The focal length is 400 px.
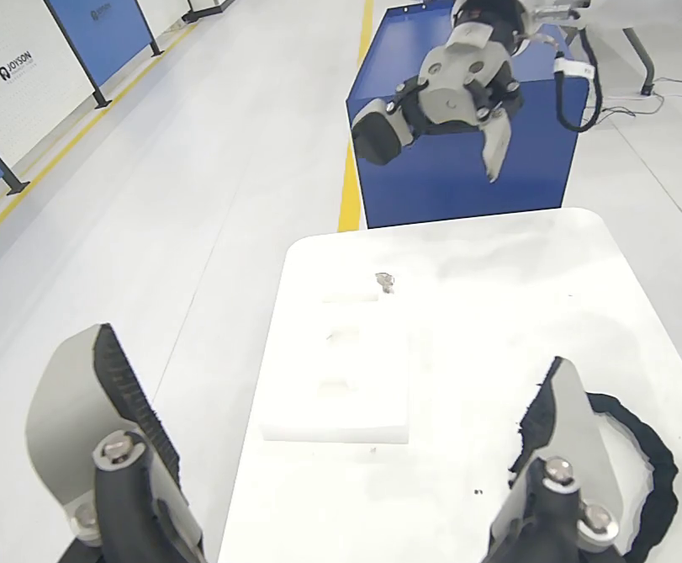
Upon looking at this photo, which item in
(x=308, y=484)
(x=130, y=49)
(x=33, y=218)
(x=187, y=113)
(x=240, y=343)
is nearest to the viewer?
(x=308, y=484)

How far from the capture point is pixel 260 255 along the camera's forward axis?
74.44 inches

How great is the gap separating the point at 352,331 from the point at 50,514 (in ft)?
4.15

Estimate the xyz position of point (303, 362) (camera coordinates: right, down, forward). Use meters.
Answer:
(-0.056, 0.119, 0.587)

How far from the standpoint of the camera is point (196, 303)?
5.700 feet

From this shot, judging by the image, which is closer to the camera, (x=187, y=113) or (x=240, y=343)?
(x=240, y=343)

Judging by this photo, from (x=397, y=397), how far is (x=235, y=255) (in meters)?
1.55

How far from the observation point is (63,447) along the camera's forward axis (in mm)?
82

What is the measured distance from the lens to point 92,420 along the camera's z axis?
0.09 meters

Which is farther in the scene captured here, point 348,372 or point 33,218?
point 33,218

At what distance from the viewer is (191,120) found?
3.26m

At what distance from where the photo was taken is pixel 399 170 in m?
0.84

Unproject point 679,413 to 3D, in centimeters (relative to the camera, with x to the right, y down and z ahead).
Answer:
(41.6, 15.8, 45.8)

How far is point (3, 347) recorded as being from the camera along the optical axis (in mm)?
1769

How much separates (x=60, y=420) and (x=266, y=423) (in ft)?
1.50

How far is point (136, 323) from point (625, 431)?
1759 mm

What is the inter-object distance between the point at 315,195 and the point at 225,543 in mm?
1881

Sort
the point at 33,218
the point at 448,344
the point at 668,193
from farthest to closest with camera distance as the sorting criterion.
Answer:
the point at 33,218, the point at 668,193, the point at 448,344

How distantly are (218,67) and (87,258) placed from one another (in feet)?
8.95

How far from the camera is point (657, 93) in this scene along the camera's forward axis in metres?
2.29

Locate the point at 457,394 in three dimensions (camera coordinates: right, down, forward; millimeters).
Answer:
(161, 153, 536)

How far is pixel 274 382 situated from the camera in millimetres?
565

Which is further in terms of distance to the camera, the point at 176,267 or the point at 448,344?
the point at 176,267
